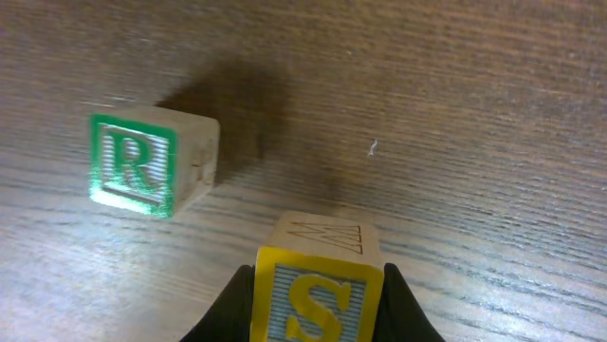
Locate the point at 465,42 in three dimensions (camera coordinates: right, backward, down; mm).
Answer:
(54, -100, -42)

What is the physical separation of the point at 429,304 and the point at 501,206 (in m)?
0.048

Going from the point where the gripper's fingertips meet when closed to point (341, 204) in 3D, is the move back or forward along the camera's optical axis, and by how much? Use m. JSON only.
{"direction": "forward", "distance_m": 0.026}

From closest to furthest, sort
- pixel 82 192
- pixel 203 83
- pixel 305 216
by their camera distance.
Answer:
pixel 305 216, pixel 203 83, pixel 82 192

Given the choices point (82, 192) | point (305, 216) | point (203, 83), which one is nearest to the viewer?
point (305, 216)

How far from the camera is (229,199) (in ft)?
0.422

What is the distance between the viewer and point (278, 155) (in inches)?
4.74

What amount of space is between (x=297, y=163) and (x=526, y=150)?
0.081 metres

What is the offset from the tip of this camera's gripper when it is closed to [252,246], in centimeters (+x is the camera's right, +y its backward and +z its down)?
(-2.0, -3.7, -0.2)

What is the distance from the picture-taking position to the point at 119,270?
0.147 meters

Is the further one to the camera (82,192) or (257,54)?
(82,192)

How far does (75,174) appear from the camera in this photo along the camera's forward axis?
0.454ft

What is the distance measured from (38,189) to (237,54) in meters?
0.117

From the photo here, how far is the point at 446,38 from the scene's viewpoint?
3.98 inches

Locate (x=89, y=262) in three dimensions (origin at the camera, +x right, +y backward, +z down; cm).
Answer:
(-10.3, -14.9, 4.5)

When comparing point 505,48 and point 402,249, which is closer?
point 505,48

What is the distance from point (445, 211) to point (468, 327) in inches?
2.03

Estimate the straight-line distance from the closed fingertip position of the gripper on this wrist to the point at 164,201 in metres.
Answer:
0.051

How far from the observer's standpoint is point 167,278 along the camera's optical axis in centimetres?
14.4

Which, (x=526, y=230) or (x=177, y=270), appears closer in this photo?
(x=526, y=230)

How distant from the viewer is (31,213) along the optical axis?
14.8 cm

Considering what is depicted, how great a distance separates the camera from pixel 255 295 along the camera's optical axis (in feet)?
0.239

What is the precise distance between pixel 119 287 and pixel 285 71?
0.131 m

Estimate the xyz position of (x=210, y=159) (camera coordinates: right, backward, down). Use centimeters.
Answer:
(-3.5, -11.8, -0.4)

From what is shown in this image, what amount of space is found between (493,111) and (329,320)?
8.7 cm

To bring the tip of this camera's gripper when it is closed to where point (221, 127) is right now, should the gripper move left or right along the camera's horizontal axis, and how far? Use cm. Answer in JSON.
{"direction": "left", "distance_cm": 3.1}

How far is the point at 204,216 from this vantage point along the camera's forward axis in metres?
0.132
